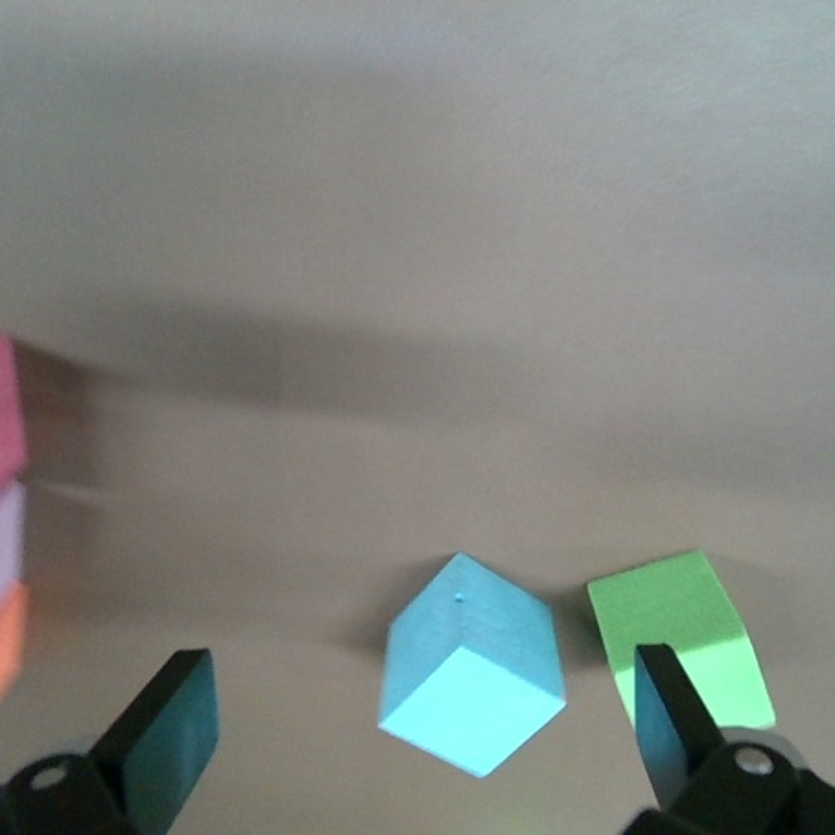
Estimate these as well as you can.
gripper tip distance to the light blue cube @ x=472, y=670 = 0.141 metres
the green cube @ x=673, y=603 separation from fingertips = 0.191 metres
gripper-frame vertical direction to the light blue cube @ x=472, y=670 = down
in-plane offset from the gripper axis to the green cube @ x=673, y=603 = right 0.103 metres, then down 0.053 metres
